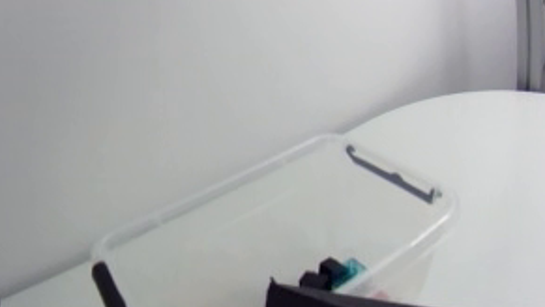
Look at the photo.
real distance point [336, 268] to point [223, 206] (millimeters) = 165
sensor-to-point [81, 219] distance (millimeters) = 593
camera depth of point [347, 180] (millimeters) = 460
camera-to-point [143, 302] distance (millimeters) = 384
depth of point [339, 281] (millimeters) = 472
